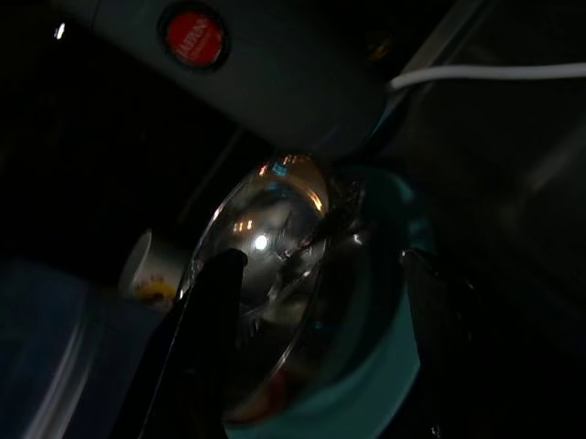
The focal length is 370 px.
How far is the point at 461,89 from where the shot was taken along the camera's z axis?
319 millimetres

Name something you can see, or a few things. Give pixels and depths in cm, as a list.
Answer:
- shiny metal bowl (266,256): 19.9 cm

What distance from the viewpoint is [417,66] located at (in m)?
0.33

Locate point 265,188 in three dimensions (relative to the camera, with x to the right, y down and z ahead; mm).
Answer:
(-20, -18, 242)

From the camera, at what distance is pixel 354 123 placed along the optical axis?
0.31 metres

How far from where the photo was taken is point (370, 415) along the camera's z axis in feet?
0.55

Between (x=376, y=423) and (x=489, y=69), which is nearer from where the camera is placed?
(x=376, y=423)

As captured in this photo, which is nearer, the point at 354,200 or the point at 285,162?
the point at 354,200

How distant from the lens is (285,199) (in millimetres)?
220

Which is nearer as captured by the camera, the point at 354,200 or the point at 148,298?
the point at 354,200

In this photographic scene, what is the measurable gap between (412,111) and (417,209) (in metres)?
0.15

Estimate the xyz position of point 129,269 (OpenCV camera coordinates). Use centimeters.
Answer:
(-18.8, 6.0, 41.3)

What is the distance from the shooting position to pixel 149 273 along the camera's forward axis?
39.2 centimetres

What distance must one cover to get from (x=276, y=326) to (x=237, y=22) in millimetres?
194

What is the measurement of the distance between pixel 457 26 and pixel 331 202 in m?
0.24

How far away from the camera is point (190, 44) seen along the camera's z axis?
0.24 metres

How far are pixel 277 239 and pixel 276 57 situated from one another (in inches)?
5.39

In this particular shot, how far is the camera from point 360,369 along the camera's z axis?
187mm
